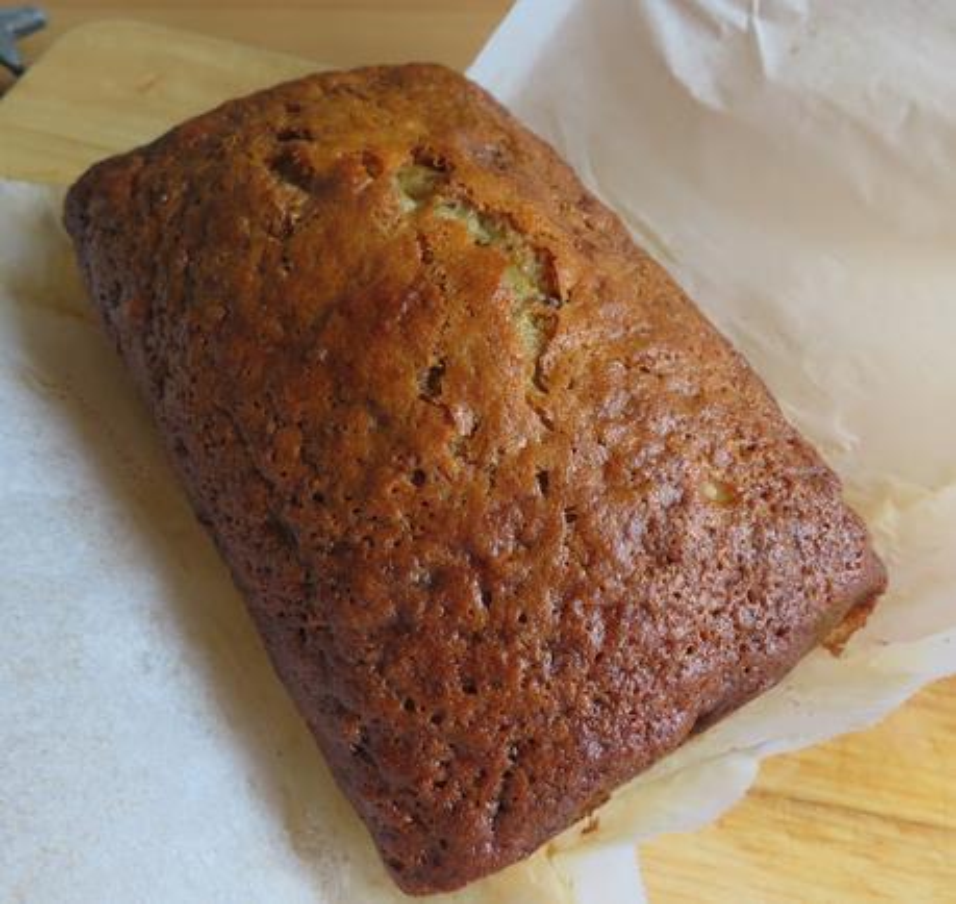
**Question:** how far away is pixel x=705, y=777 from the camera in this shot
Answer in a sentence.
**Answer:** The estimated depth of pixel x=705, y=777 from the camera is 48 cm.

**Question:** Tell me the distance from the camera to the baked bread loaf at x=459, y=453. Answer in a sentence.
**Answer:** Measured from the camera, the baked bread loaf at x=459, y=453 is 46 cm away.

**Question:** Compute the norm of the vector from pixel x=378, y=363 to pixel x=396, y=471. Answer in a sentence.
**Answer:** Pixel x=396, y=471 lies at a distance from pixel x=378, y=363 of about 3 cm.

**Question:** Estimate how far the baked bread loaf at x=459, y=453 lies from pixel x=705, y=777 in the physical scene. Answer in a sentence.
**Answer:** Taking depth into account, pixel x=705, y=777 and the baked bread loaf at x=459, y=453 are 10 cm apart.

